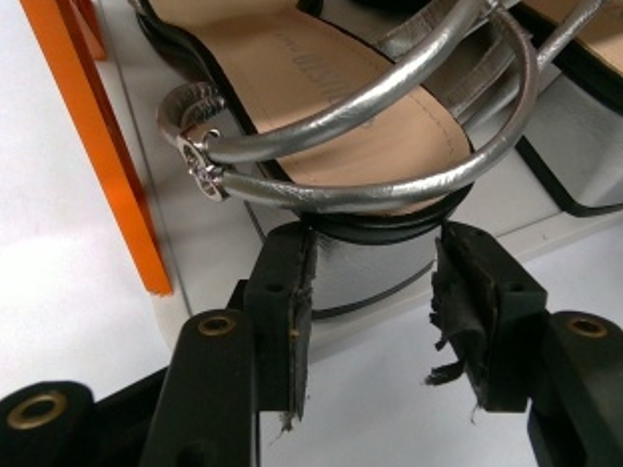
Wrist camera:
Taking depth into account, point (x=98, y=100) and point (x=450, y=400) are 13.3 cm apart.
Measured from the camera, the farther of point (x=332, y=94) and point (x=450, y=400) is point (x=450, y=400).
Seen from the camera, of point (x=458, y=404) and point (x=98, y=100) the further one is point (x=458, y=404).
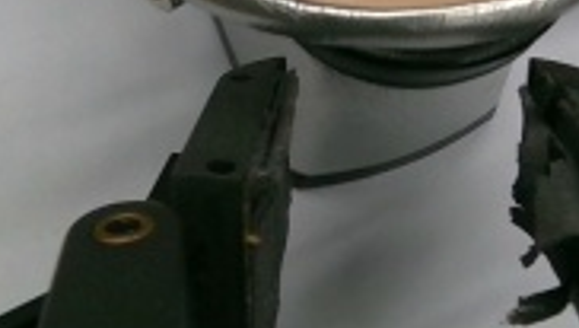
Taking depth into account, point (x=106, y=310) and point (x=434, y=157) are 9.3 cm apart.
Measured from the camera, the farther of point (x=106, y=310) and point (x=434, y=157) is point (x=434, y=157).
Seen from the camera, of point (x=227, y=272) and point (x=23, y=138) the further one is point (x=23, y=138).
